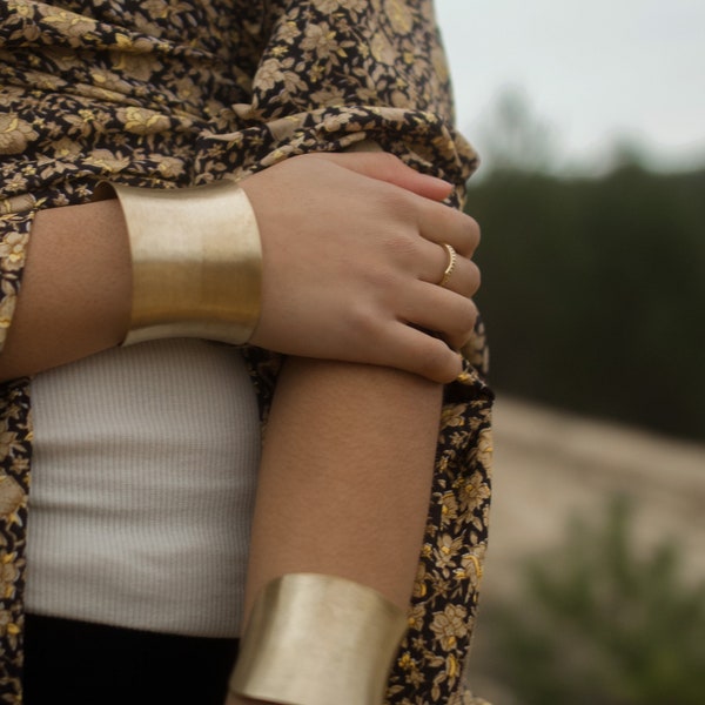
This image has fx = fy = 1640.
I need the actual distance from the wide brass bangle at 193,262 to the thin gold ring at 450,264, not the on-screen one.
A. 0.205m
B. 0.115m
B
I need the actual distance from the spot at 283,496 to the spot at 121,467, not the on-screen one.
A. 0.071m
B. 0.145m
A
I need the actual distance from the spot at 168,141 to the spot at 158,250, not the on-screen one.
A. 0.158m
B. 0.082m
B
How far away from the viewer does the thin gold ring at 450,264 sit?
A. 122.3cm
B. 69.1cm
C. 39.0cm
B
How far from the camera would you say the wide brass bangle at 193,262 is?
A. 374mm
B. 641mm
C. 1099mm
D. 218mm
B
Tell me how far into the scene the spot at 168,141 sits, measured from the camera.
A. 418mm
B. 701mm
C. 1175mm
B
